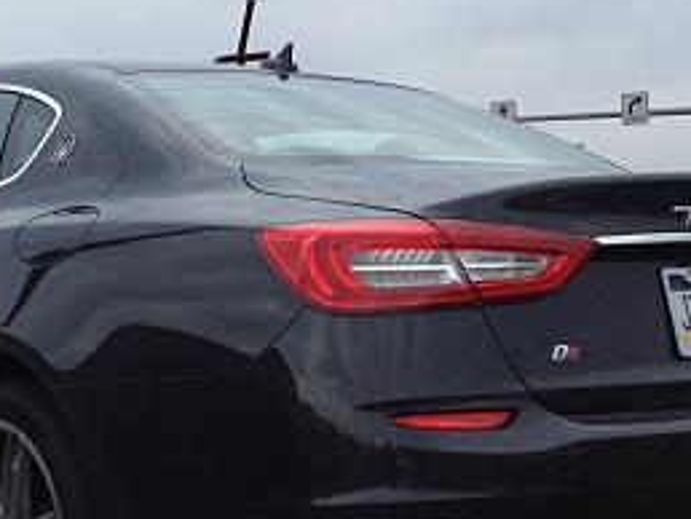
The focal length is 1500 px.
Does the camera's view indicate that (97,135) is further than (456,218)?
Yes

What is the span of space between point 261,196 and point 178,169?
0.30 meters

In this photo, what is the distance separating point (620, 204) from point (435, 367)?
1.85 ft

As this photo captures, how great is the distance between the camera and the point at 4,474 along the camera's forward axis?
10.7ft

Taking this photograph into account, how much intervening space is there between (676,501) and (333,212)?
2.73 ft

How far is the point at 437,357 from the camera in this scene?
8.75 ft

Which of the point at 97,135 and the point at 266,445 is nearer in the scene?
the point at 266,445

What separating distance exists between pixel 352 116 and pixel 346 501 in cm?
141

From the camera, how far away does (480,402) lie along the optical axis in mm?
2664

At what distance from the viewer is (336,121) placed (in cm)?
368

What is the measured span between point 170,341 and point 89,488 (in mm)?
366

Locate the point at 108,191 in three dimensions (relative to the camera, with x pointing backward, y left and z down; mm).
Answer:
(-3279, 520, -150)

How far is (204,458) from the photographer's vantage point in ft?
9.16

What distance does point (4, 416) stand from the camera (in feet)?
10.6

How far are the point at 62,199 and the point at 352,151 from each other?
0.66 meters

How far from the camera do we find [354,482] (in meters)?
2.63

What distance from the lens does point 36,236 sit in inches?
129

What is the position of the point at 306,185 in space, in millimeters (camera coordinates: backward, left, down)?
(-3011, 78, -147)

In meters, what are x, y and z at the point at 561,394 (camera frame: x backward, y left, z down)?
(-2.74, -0.39, 0.25)

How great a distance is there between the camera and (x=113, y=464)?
2.93 metres

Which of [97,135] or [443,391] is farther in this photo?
[97,135]
